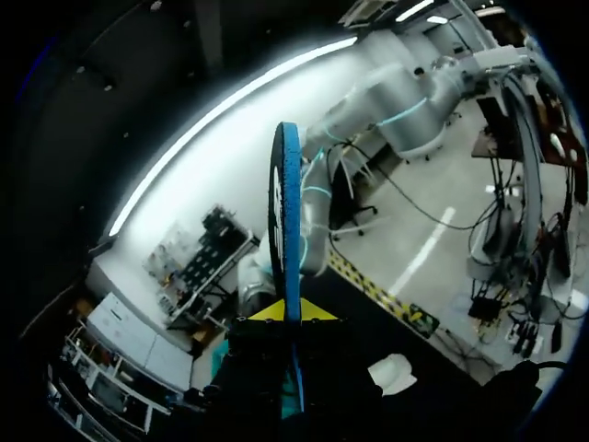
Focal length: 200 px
Please compare the spot at pixel x=438, y=208 and the spot at pixel x=340, y=221 and say which is nearer to the camera.
the spot at pixel x=438, y=208

Need to know if the spot at pixel x=433, y=291 is further from the camera than the spot at pixel x=390, y=162. Write 1 for yes and 0 for no.
0

Compute the depth of the spot at pixel x=173, y=331 in camera coordinates.
2.64 m

How far is the spot at pixel x=390, y=162 away from the spot at pixel x=364, y=200?
1.09 m

Estimate the distance between the camera and the spot at pixel x=364, y=200.
2.75 m

Now find how far the spot at pixel x=438, y=208 is from the spot at pixel x=340, y=221.
1.34 m

Where along the depth axis is the spot at pixel x=219, y=152, counting from the camera?
2.79 m

